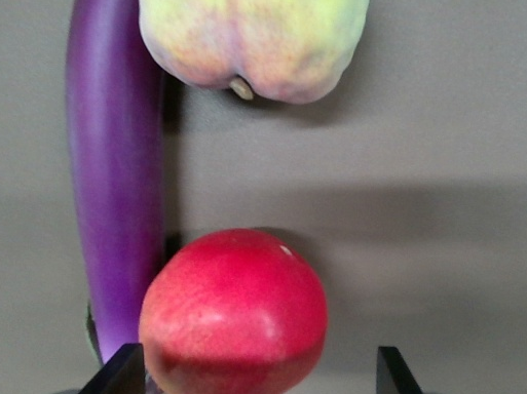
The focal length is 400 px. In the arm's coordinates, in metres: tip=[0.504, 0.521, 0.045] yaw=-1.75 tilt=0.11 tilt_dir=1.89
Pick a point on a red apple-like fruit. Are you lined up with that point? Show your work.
Red apple-like fruit: pixel (233, 316)
Where the gripper would land: (264, 355)
Error right in the image: about -0.008 m
Error up in the image: about 0.023 m
Image right, in the arm's axes = (cos(yaw), sin(yaw)) = (cos(-1.75), sin(-1.75)) = (-0.178, -0.984)
Image up, in the arm's axes = (-sin(yaw), cos(yaw)) = (0.984, -0.178)
Move = error right * image right + error up * image up = -0.008 * (-0.178, -0.984) + 0.023 * (0.984, -0.178) = (0.024, 0.004) m
Target = tip + move = (0.504, 0.521) + (0.024, 0.004) = (0.528, 0.525) m
Length of the move = sqrt(0.024^2 + 0.004^2) = 0.024 m
Lined up (within 0.02 m)? 0.024 >= 0.02, so no
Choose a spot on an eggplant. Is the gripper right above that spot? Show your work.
Eggplant: pixel (114, 168)
Where the gripper would land: (264, 355)
Error right in the image: about -0.064 m
Error up in the image: about 0.077 m
Image right, in the arm's axes = (cos(yaw), sin(yaw)) = (cos(-1.75), sin(-1.75)) = (-0.178, -0.984)
Image up, in the arm's axes = (-sin(yaw), cos(yaw)) = (0.984, -0.178)
Move = error right * image right + error up * image up = -0.064 * (-0.178, -0.984) + 0.077 * (0.984, -0.178) = (0.087, 0.049) m
Target = tip + move = (0.504, 0.521) + (0.087, 0.049) = (0.591, 0.570) m
Length of the move = sqrt(0.087^2 + 0.049^2) = 0.100 m
Lined up (within 0.02 m)? 0.100 >= 0.02, so no
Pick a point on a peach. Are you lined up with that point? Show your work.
Peach: pixel (254, 25)
Where the gripper would land: (264, 355)
Error right in the image: about 0.004 m
Error up in the image: about 0.122 m
Image right, in the arm's axes = (cos(yaw), sin(yaw)) = (cos(-1.75), sin(-1.75)) = (-0.178, -0.984)
Image up, in the arm's axes = (-sin(yaw), cos(yaw)) = (0.984, -0.178)
Move = error right * image right + error up * image up = 0.004 * (-0.178, -0.984) + 0.122 * (0.984, -0.178) = (0.119, -0.026) m
Target = tip + move = (0.504, 0.521) + (0.119, -0.026) = (0.623, 0.495) m
Length of the move = sqrt(0.119^2 + (-0.026)^2) = 0.122 m
Lined up (within 0.02 m)? 0.122 >= 0.02, so no
